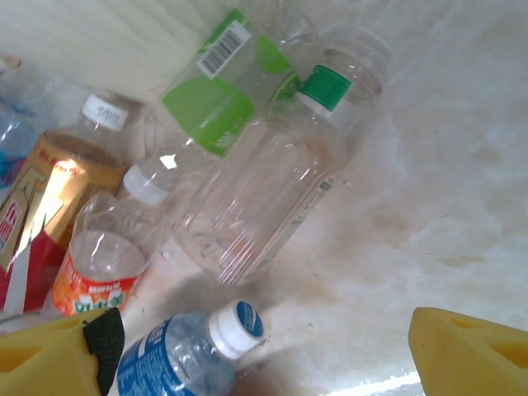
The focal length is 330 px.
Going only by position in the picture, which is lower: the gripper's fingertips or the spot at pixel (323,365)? the spot at pixel (323,365)
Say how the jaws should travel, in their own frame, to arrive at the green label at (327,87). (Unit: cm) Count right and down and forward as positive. 3.4, -5.2, 11.6
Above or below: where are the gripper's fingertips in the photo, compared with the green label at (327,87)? below
